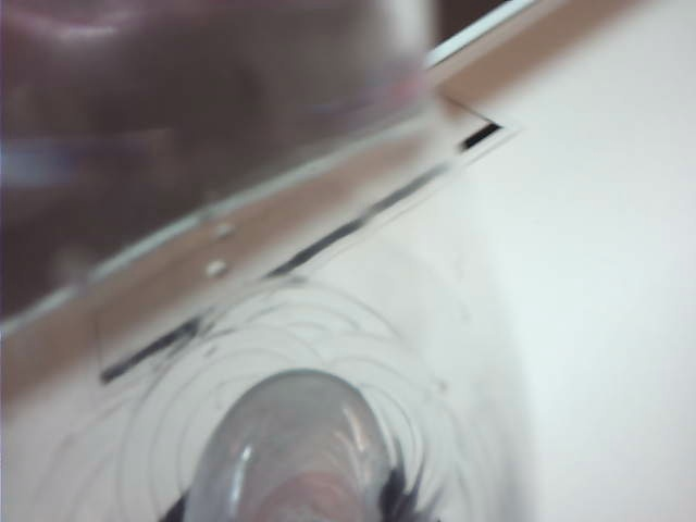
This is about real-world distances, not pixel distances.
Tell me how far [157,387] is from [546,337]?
0.845ft

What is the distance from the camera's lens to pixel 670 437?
0.221 meters

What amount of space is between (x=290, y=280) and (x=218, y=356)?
0.248 ft

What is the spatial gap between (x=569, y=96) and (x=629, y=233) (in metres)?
0.157

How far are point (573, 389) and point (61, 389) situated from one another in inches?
14.16

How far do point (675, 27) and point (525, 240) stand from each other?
0.840 ft

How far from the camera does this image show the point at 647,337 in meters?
0.253

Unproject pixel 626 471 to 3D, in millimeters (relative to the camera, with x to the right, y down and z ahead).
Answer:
(118, 92, 217)

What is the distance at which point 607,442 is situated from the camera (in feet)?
0.749

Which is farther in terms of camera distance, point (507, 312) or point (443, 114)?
point (443, 114)

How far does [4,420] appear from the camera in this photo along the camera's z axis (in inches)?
14.80

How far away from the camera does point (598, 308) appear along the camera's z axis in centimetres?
27.3

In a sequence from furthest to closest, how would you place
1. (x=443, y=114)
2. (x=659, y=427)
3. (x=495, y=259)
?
(x=443, y=114)
(x=495, y=259)
(x=659, y=427)

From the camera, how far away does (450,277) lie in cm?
32.2

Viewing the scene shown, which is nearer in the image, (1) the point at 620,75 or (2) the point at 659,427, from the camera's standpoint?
(2) the point at 659,427

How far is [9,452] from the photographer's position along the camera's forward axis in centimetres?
35.1

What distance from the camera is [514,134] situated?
39.6 centimetres

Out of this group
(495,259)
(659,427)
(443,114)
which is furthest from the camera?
(443,114)

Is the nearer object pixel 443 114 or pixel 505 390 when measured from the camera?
pixel 505 390

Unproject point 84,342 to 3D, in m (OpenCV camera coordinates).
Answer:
(-0.224, 0.065, 0.407)

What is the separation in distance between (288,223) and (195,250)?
0.091 meters

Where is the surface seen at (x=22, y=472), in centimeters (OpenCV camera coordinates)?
(-22.7, 14.3, 33.4)

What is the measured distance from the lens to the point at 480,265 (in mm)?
321
